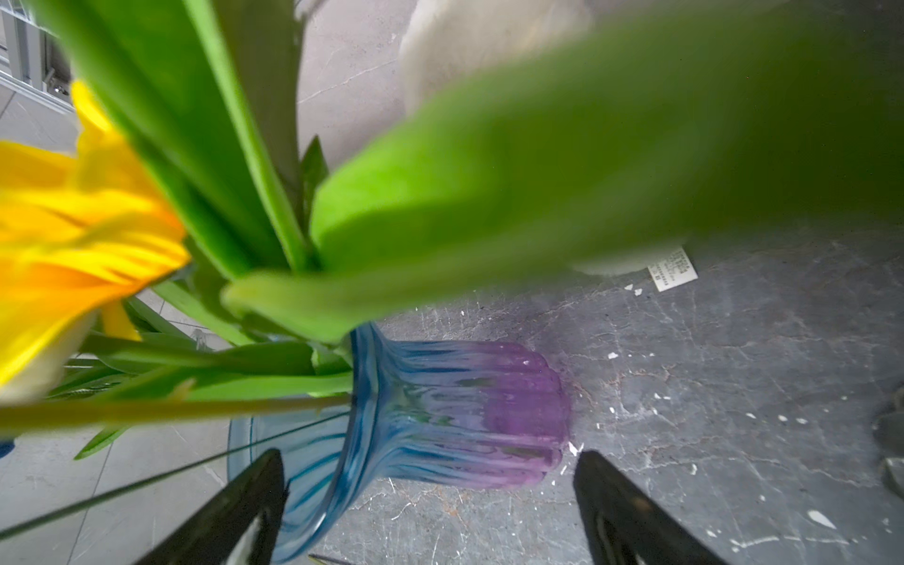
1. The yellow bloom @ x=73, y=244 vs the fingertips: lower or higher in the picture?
higher
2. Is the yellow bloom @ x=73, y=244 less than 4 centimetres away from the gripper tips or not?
nope
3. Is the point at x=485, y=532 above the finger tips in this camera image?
nope
